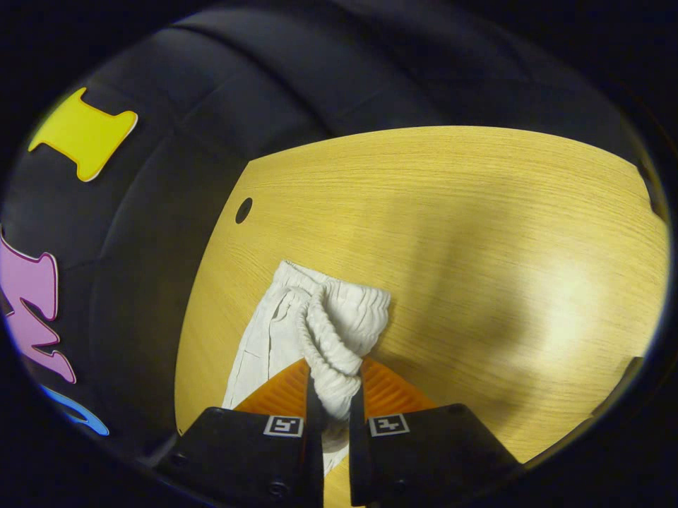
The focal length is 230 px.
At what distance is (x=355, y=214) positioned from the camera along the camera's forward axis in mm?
211

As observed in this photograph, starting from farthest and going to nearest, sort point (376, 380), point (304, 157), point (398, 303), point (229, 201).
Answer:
1. point (229, 201)
2. point (304, 157)
3. point (398, 303)
4. point (376, 380)

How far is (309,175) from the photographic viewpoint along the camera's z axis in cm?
29.3

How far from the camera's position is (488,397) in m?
0.086

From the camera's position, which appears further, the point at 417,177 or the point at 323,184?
the point at 323,184

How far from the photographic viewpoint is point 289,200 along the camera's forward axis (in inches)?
11.73

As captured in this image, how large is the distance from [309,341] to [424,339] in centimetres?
7.3

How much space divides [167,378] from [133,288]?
34.3cm

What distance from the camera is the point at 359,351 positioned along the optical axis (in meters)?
0.135

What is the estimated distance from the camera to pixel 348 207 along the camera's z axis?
220mm

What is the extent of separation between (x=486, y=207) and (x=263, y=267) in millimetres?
252

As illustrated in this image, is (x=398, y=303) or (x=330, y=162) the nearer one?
(x=398, y=303)

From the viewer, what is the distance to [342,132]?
1.709 feet

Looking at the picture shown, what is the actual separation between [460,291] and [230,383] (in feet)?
0.953

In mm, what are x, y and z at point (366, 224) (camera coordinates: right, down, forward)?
(25, -30, 198)

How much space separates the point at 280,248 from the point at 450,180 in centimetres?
20.5

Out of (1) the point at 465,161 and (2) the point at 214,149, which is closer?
(1) the point at 465,161

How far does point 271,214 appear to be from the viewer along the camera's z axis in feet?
1.032

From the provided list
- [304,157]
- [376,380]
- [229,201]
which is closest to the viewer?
[376,380]

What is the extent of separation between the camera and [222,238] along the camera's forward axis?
0.416 meters

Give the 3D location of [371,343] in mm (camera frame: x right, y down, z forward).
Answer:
(22, 67, 138)

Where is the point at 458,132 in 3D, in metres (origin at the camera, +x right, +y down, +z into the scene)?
(0.113, -0.129, 0.163)

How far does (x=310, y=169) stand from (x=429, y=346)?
0.283m
